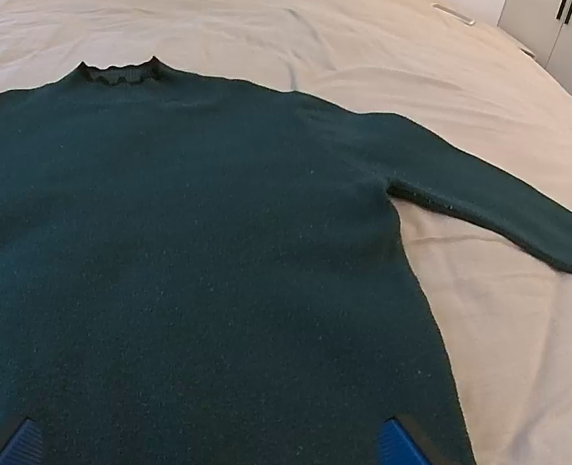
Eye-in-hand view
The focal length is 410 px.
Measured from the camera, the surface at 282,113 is 421 millimeters away.
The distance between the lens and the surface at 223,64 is 557 millimeters.
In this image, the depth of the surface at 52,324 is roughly 209 millimeters.
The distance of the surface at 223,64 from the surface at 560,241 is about 484 millimeters.
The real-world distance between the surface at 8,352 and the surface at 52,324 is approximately 33 millimeters.
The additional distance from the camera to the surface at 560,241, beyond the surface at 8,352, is 184 millimeters.
